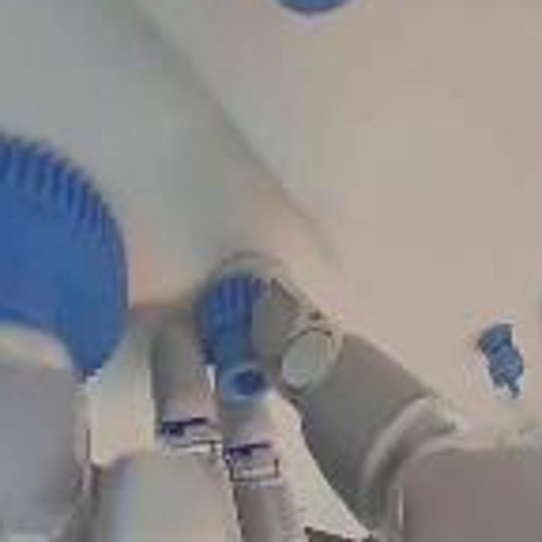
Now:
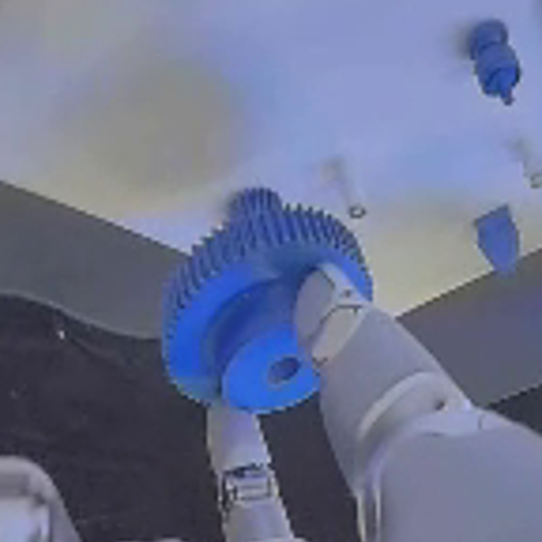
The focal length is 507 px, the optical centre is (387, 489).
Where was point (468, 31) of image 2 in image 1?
[480, 334]
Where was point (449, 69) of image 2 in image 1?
[465, 360]
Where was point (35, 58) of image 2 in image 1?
[120, 372]
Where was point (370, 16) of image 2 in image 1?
[406, 336]
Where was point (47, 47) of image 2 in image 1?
[132, 364]
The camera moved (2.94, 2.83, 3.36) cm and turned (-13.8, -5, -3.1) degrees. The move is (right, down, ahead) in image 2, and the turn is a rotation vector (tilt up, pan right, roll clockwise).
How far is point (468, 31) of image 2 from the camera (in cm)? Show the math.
Match in image 1: (480, 334)
Lens distortion: too large to triangulate
Depth ≈ 13.5 cm
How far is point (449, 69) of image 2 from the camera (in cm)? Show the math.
Match in image 1: (465, 360)
Lens distortion: too large to triangulate
Depth ≈ 14.8 cm
